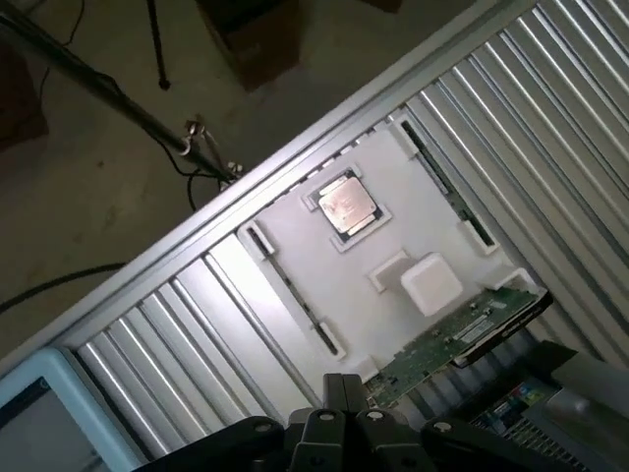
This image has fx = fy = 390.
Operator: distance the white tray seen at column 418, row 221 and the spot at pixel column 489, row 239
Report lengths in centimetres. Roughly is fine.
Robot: 6 centimetres
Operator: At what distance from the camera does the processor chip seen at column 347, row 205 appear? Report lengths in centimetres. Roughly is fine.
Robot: 35 centimetres
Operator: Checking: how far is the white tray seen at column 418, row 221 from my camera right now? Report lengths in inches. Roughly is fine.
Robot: 14 inches
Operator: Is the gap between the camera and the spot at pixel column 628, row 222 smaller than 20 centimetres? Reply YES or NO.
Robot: NO
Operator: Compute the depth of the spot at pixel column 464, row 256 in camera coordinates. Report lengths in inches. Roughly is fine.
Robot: 14 inches
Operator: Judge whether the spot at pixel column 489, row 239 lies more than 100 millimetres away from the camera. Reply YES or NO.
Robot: YES
